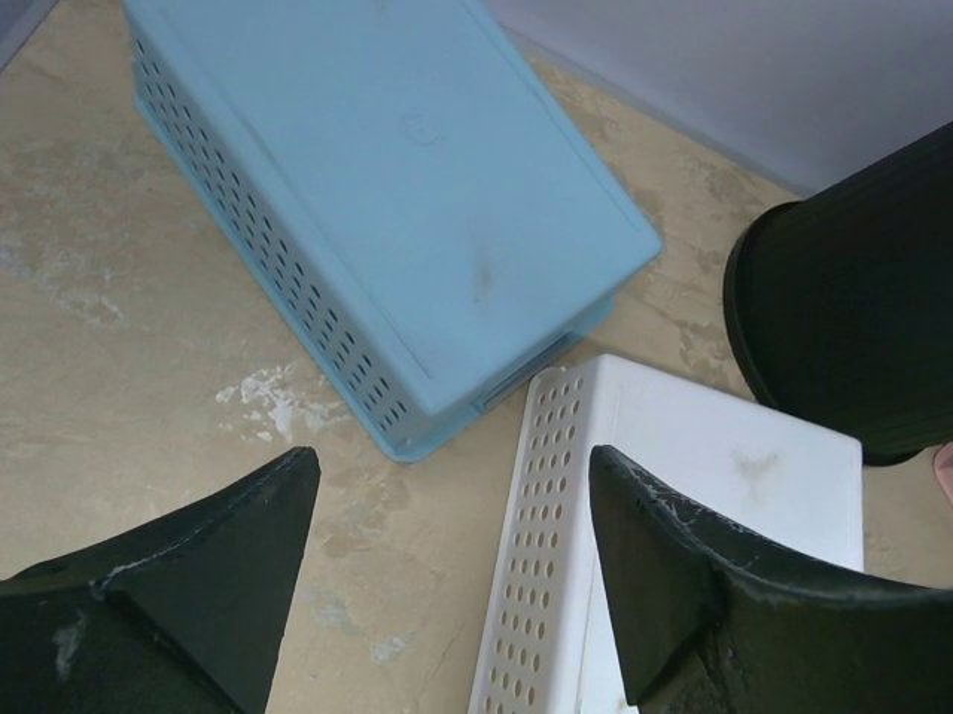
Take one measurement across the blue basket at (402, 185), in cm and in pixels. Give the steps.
Actual size ≈ 20.8 cm
Edges: (241, 254), (514, 50)
Size in pixels = √((514 − 241)² + (254 − 50)²) = 341 px
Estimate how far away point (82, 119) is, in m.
0.343
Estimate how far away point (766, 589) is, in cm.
6.0
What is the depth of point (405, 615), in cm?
32.7
